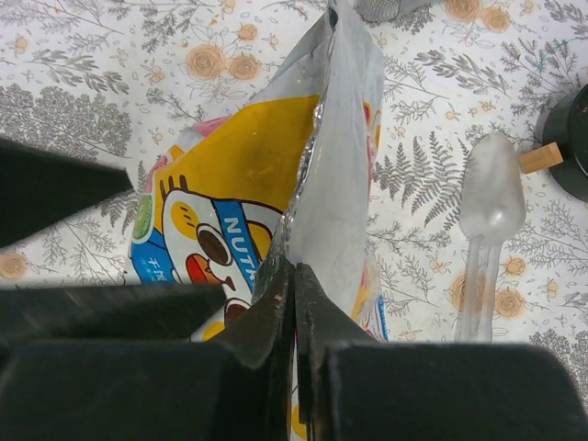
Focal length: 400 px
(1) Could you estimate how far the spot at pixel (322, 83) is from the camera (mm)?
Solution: 155
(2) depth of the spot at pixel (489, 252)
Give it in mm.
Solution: 397
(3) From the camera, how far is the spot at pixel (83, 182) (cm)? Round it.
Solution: 17
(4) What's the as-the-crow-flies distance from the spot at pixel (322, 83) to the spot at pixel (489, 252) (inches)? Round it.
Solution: 12
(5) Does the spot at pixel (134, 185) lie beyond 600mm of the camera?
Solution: No.
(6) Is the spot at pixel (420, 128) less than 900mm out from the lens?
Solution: Yes.
